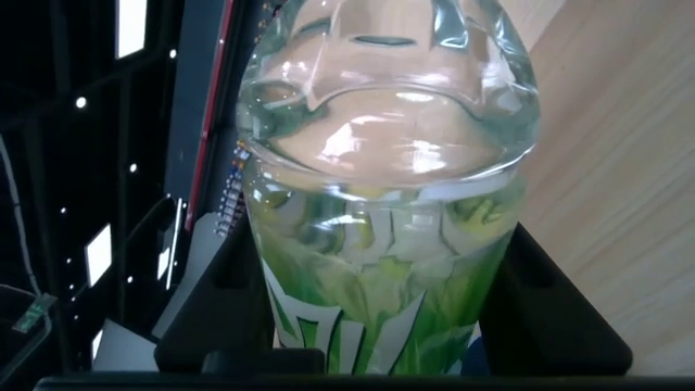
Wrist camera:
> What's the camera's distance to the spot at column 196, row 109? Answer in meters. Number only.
1.905
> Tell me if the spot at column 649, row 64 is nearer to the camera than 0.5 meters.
Yes
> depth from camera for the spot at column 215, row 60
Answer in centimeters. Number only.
173.3
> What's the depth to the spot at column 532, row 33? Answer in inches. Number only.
14.2
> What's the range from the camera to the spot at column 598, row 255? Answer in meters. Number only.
0.214
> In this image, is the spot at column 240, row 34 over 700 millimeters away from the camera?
Yes
